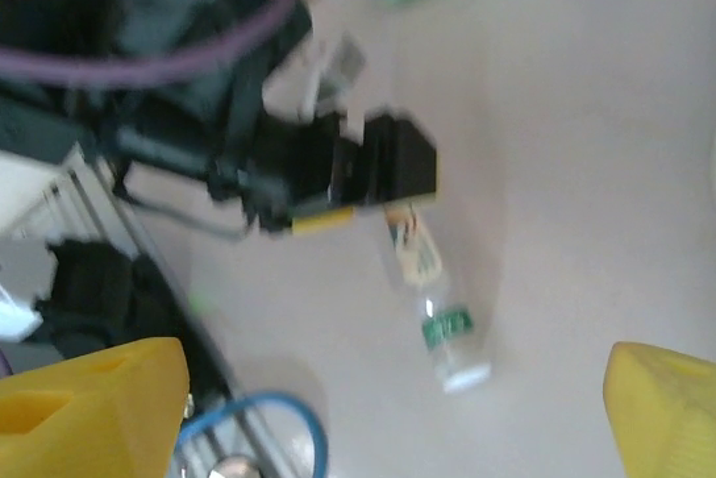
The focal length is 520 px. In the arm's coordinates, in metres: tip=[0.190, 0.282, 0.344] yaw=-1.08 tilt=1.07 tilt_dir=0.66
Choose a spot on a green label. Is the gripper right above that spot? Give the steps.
Green label: at (452, 321)
Where the gripper would land: (533, 474)
Error right in the picture ≈ -0.043 m
Error up in the picture ≈ 0.098 m
Picture right, in the arm's axes = (cos(yaw), sin(yaw)) = (cos(-1.08), sin(-1.08)) = (0.471, -0.882)
Picture up, in the arm's axes = (-sin(yaw), cos(yaw)) = (0.882, 0.471)
Move = error right × picture right + error up × picture up = -0.043 × (0.471, -0.882) + 0.098 × (0.882, 0.471) = (0.066, 0.084) m
Goal = tip + move = (0.190, 0.282) + (0.066, 0.084) = (0.256, 0.366) m
Distance to move = √(0.066² + 0.084²) = 0.107 m
Lined up (within 0.02 m)? 0.107 ≥ 0.02, so no
